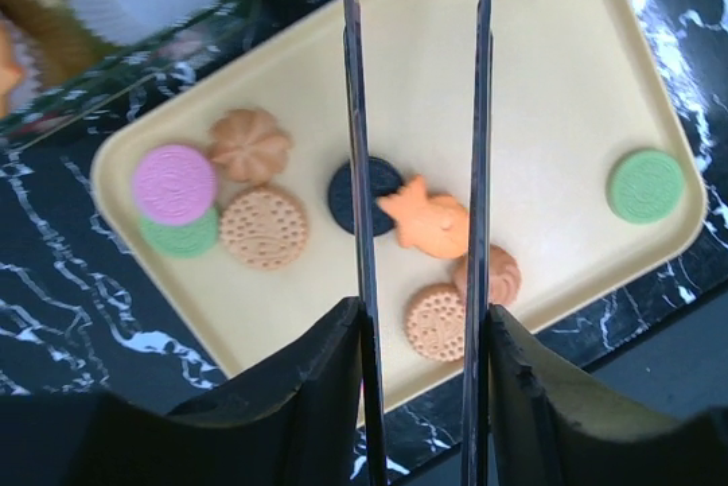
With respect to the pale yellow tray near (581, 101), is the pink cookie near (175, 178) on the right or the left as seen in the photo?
left
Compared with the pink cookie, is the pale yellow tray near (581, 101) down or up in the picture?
up
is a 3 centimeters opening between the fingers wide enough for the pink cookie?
no
